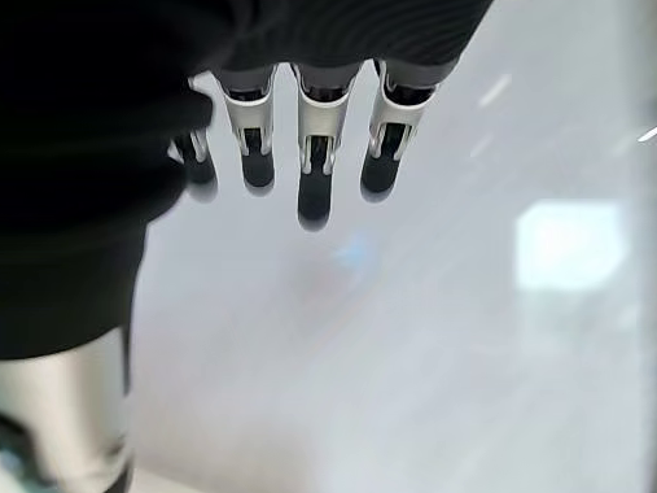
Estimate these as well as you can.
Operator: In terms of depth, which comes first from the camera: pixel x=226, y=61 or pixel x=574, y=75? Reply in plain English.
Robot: Comparing pixel x=226, y=61 and pixel x=574, y=75, the smaller distance from the camera belongs to pixel x=226, y=61.
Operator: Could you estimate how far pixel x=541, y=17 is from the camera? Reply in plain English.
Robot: From where the picture was taken, pixel x=541, y=17 is about 465 mm away.
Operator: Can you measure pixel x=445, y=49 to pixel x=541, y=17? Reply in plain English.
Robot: In the real scene, pixel x=445, y=49 and pixel x=541, y=17 are separated by 453 mm, point to point.
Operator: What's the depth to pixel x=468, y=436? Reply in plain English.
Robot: The camera sees pixel x=468, y=436 at a depth of 455 mm.
